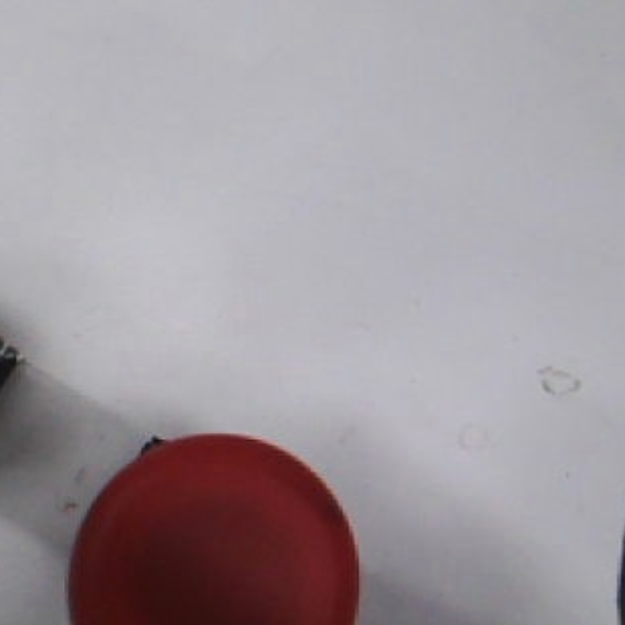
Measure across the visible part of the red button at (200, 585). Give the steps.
Actual span ≈ 3.8 cm
Edge pixels: (69, 585), (357, 585)
Span in pixels = 357 - 69 = 288 px
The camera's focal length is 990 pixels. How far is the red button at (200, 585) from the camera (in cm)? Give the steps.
Distance = focal length × actual span / span in pixels = 990 × 3.8 / 288 = 13.1 cm
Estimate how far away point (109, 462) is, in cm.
20.3
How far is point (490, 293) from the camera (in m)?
0.220
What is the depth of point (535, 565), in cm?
21.1
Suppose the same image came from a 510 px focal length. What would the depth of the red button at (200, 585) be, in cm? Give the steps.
Distance = focal length × actual span / span in pixels = 510 × 3.8 / 288 = 6.7 cm
